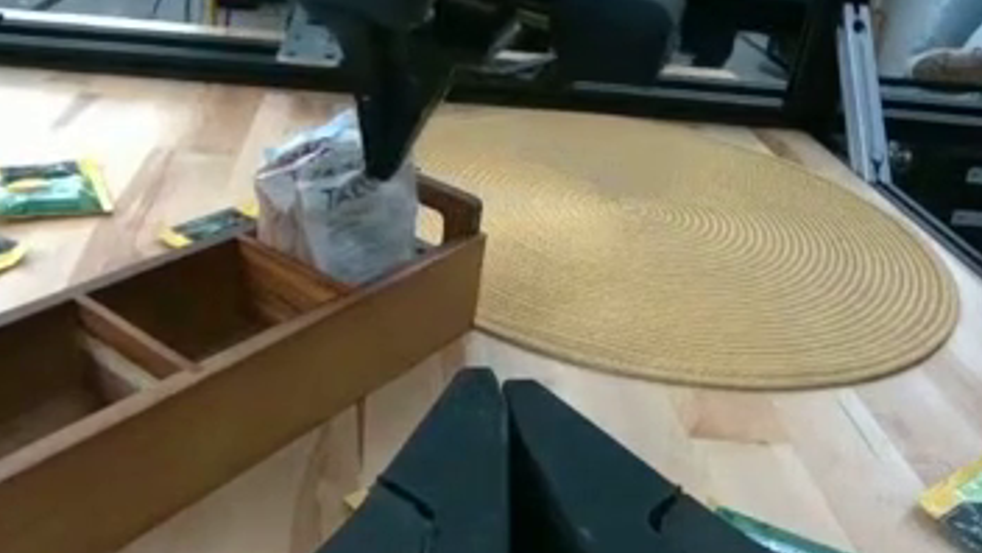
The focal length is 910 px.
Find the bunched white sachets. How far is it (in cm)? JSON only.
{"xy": [325, 208], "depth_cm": 36.5}
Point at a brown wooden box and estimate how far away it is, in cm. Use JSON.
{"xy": [157, 375], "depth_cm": 30.4}
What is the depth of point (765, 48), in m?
0.812
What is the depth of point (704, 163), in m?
0.658
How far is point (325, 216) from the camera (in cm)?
36.6
